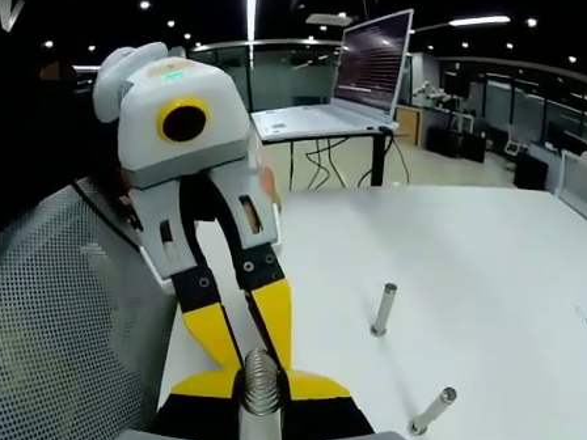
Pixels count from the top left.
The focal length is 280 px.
Depth to the spring at (261, 383), please. Use cm.
=> 10.2 centimetres
Tell me how far it is between the laptop at (368, 60) and the spring at (261, 383). Use cm.
=> 64.7 centimetres
Camera distance of the spot at (309, 212)? Use cm.
=> 49.5 centimetres
What depth would a depth sensor at the camera report for the spot at (243, 56)? Use cm.
=> 474.4 centimetres
How far is the spot at (413, 46) to the spot at (316, 265)? Use cm.
=> 591.3 centimetres
How far is the laptop at (368, 60) from where the picture was taken? Use cm.
=> 54.3 centimetres
Find the depth of the spot at (76, 396). Use cm.
=> 12.5 centimetres
Compute the depth of the spot at (316, 265) in camera coordinates. Use cm.
=> 35.8 centimetres
